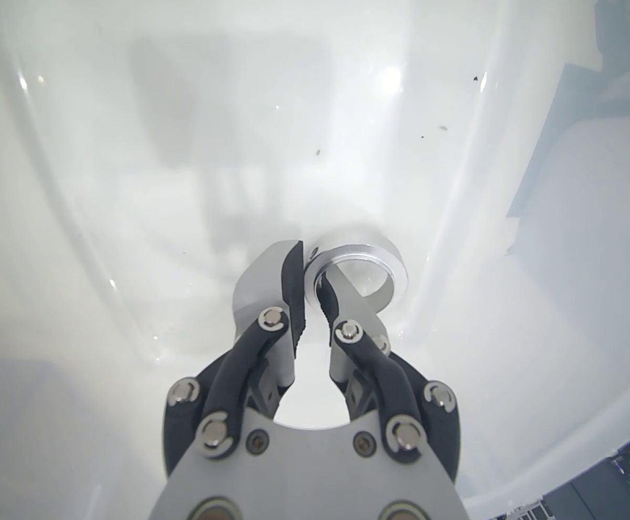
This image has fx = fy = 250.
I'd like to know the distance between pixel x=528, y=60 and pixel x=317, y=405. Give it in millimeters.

~248 mm

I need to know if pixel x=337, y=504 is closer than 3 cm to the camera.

no

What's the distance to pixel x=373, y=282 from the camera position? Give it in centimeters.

About 13.7 cm.

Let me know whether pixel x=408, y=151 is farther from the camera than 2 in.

yes

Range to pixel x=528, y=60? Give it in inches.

Its depth is about 3.7 in.

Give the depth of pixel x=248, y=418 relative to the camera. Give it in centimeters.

Pixel x=248, y=418 sits about 6.1 cm away.

